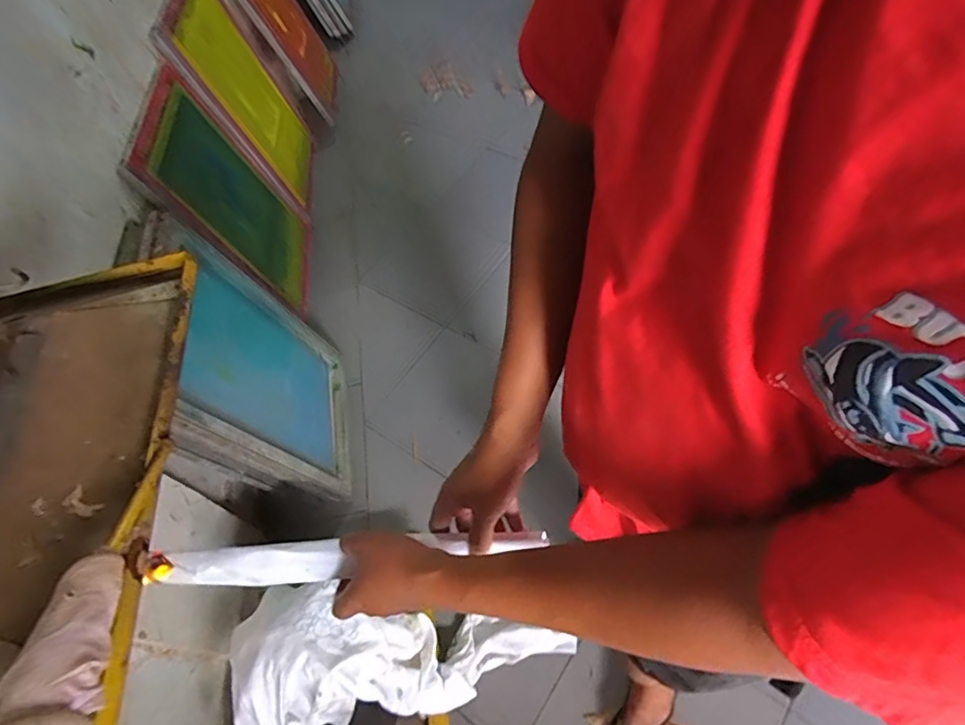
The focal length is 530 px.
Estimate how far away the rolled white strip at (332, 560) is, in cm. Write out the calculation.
Edges: (155, 574), (548, 541)
Actual size ≈ 36.5 cm
Size in pixels = √((548 - 155)² + (574 - 541)²) = 394 px
Distance = focal length · actual size / size in pixels = 530 · 36.5 / 394 = 49.1 cm
